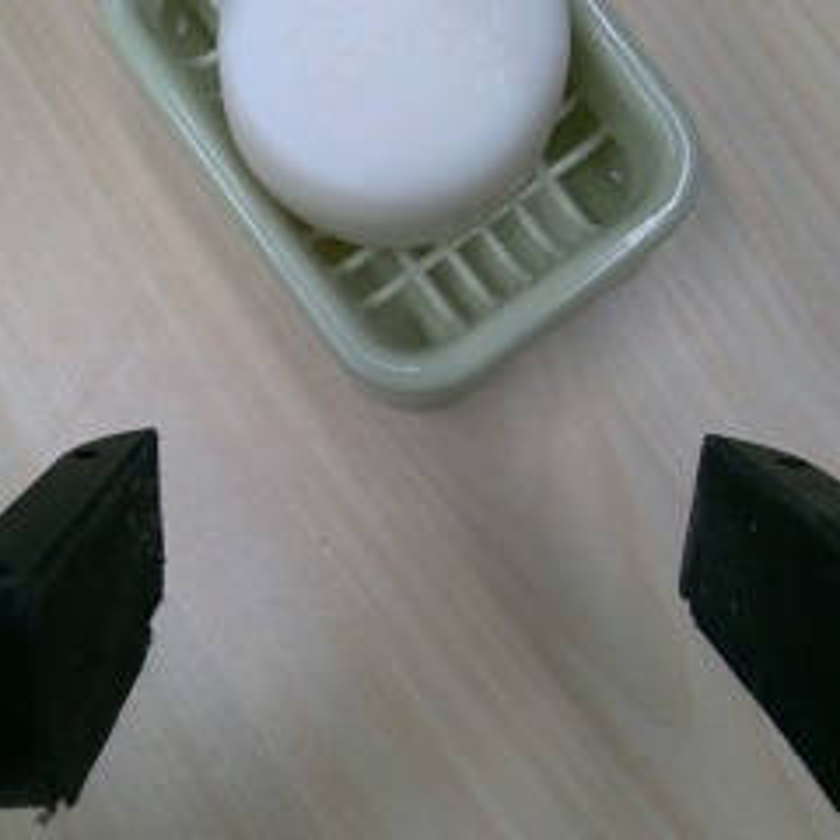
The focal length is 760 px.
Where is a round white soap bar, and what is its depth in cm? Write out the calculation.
Position in the image: (393, 96)
Edges: (229, 122), (551, 122)
Size in pixels = 551 - 229 = 322 px
Physical size ≈ 5.8 cm
Depth = focal length × physical size / size in pixels = 760 × 5.8 / 322 = 13.7 cm
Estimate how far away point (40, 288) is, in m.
0.193
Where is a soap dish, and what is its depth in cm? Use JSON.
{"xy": [425, 313], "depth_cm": 17.6}
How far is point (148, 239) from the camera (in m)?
0.191
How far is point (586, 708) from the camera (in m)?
0.179
